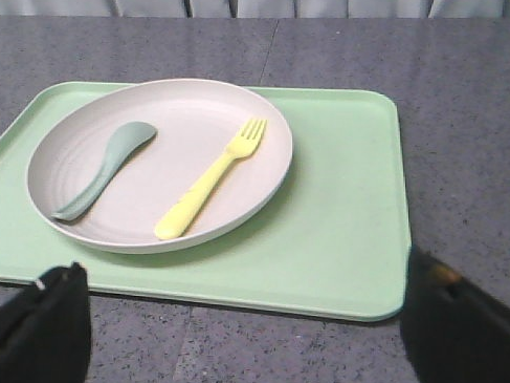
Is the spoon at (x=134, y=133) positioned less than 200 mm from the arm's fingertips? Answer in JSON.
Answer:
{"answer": false}
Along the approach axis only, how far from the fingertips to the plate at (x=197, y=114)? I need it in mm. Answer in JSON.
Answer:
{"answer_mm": 398}
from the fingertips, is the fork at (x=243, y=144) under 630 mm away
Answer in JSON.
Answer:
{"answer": true}
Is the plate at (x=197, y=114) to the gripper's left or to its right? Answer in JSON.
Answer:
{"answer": "left"}
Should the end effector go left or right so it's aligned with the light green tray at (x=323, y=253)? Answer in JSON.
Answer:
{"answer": "right"}
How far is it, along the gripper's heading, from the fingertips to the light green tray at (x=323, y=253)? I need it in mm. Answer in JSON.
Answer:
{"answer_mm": 229}
